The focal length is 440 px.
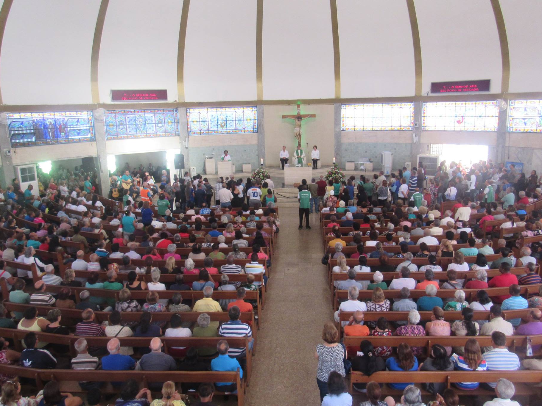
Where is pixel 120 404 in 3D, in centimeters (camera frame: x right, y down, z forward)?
(-158, 213, 465)

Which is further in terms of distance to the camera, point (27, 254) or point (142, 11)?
point (142, 11)

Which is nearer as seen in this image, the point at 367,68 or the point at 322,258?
the point at 322,258

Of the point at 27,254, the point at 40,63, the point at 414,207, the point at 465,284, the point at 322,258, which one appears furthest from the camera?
the point at 40,63

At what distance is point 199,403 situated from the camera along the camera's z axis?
4492mm

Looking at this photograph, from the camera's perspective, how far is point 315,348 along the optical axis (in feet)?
21.8

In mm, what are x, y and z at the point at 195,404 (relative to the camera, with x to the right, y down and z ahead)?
(-779, 2082, 4533)

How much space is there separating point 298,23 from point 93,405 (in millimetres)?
18059

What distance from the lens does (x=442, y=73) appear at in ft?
61.6

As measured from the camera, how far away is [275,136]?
862 inches

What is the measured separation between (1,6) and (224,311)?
14.8 m

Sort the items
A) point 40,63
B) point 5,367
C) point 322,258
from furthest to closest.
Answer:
point 40,63 → point 322,258 → point 5,367

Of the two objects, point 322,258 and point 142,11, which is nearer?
point 322,258

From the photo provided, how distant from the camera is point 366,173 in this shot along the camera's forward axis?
20376 mm

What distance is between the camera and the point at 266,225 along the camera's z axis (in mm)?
11165

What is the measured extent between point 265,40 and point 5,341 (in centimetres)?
1709

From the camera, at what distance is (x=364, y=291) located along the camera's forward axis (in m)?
6.91

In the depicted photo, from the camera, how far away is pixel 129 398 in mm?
4593

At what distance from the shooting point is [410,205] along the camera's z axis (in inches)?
463

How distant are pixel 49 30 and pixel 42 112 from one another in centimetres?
313

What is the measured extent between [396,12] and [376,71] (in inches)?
104

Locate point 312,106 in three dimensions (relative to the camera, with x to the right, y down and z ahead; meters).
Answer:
(2.06, -4.75, 21.46)

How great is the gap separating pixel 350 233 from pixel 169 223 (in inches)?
186
